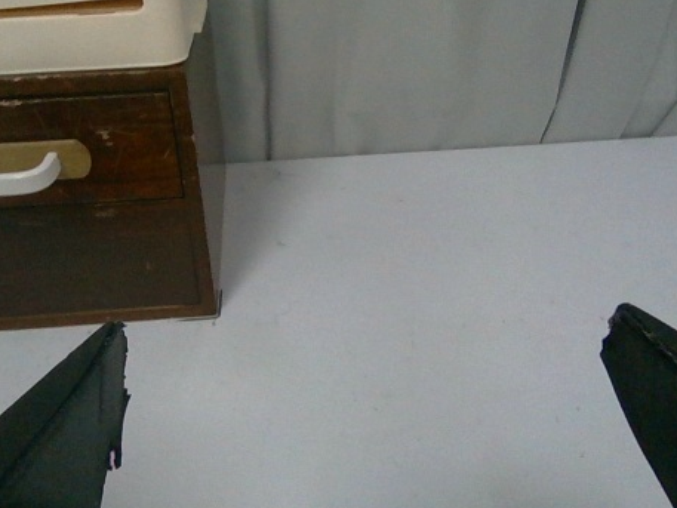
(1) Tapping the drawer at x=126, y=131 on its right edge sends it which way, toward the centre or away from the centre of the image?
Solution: away from the centre
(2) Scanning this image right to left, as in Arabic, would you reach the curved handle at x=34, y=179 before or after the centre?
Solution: after
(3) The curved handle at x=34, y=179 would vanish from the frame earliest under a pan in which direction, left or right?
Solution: right
